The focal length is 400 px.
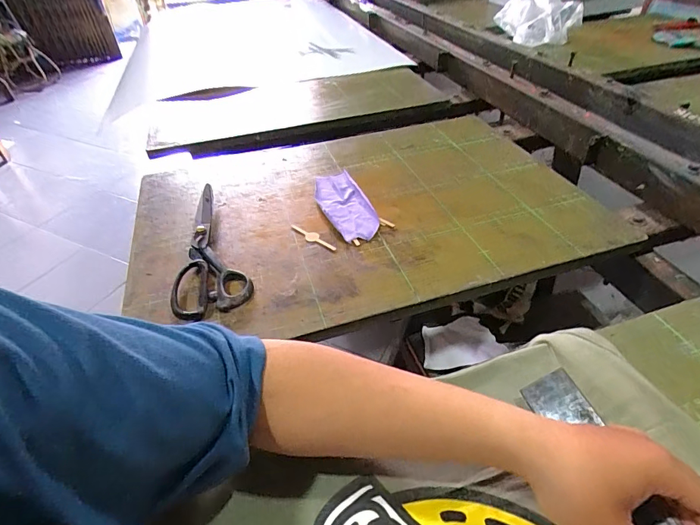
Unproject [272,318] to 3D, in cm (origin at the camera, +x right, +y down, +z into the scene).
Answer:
(-8.1, 5.8, 42.0)

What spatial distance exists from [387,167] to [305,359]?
0.454 metres

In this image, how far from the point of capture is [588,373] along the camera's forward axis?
0.337 meters

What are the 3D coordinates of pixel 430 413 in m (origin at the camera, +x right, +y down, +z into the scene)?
(0.051, 0.096, 0.255)

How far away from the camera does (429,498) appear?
0.282 meters

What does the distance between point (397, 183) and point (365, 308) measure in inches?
10.49

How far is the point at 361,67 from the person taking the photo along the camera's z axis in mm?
1330

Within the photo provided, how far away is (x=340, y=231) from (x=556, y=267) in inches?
10.33

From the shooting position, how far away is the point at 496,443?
9.53 inches

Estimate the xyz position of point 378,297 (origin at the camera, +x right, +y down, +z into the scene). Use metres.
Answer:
(0.030, 0.038, 0.430)

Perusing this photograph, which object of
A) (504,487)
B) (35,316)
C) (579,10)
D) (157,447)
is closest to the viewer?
(35,316)

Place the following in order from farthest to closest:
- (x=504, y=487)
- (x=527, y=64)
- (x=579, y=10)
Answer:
1. (x=579, y=10)
2. (x=527, y=64)
3. (x=504, y=487)

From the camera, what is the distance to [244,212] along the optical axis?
57.9 centimetres

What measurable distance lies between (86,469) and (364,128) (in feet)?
2.465

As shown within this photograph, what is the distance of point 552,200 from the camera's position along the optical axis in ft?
1.842

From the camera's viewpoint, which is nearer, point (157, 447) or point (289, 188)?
point (157, 447)

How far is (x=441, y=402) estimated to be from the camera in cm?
25.8

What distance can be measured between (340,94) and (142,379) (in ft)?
2.860

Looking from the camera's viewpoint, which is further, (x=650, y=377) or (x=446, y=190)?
(x=446, y=190)

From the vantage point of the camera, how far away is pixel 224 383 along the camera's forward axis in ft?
0.818

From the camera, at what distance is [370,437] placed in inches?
10.23

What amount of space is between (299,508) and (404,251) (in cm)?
29.8

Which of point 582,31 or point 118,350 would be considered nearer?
point 118,350
